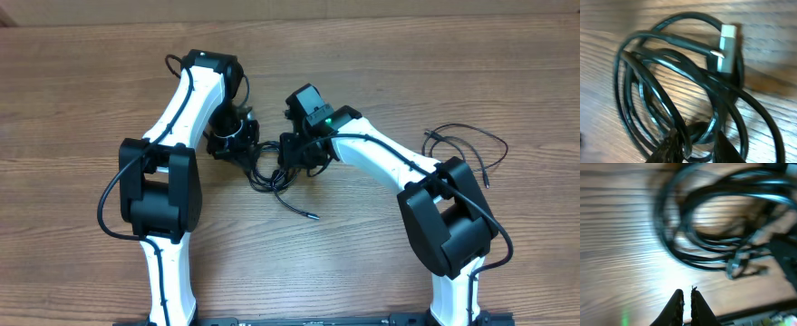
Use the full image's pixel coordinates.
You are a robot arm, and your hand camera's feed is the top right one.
Estimate the distance between the fingertips and the silver plug located at (727,44). Use centimeters.

5.7cm

